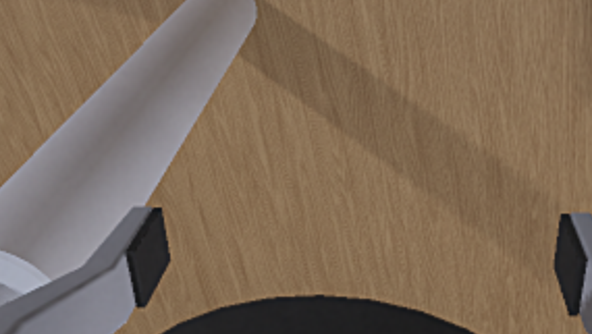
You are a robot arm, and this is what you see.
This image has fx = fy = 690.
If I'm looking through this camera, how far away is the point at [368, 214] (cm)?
112.8 cm.
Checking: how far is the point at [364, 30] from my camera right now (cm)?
Close to 97.7 cm.
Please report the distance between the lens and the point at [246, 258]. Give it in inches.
47.4 in, roughly.
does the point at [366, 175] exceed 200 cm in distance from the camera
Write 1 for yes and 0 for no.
0
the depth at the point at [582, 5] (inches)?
Approximately 36.0 in.
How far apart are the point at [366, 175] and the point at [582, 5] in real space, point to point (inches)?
Roughly 16.2 in.
